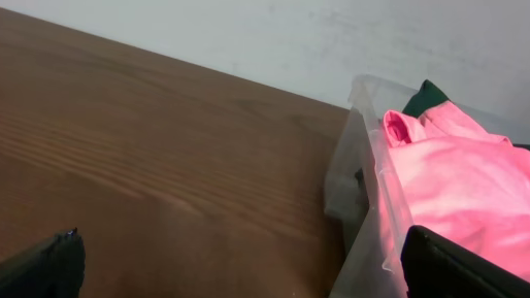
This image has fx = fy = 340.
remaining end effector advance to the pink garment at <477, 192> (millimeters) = 100
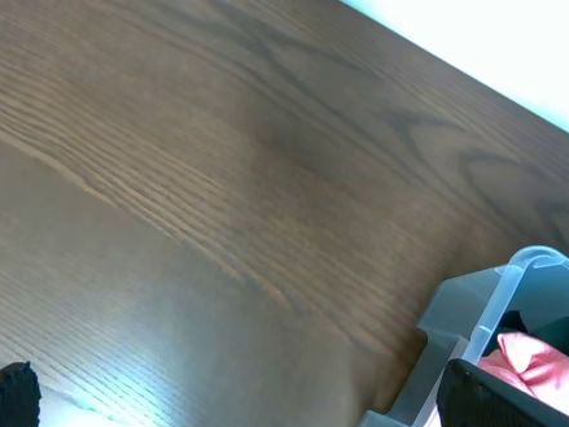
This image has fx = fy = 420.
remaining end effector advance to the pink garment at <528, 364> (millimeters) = 181
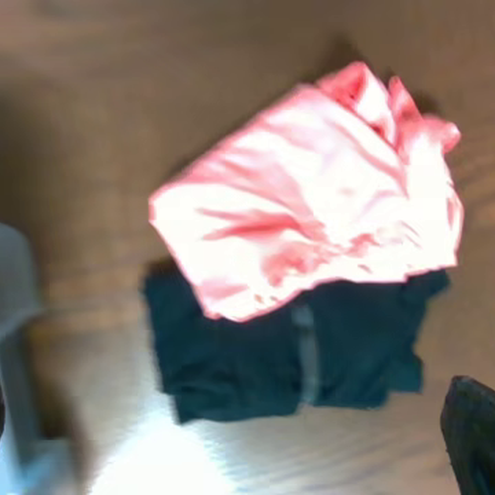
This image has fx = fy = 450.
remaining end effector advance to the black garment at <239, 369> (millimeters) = 178
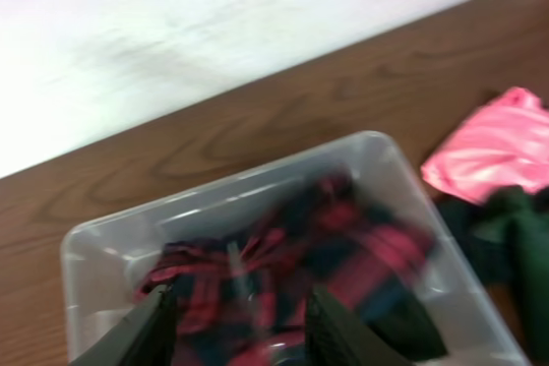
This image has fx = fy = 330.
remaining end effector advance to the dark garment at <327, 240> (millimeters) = 215
